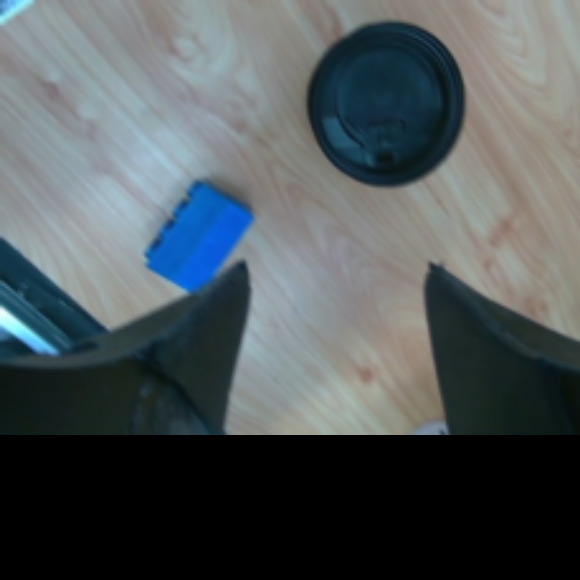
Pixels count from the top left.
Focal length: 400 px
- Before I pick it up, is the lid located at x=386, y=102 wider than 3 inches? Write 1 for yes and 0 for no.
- 1
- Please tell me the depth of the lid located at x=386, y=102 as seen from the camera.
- 9.6 inches from the camera.
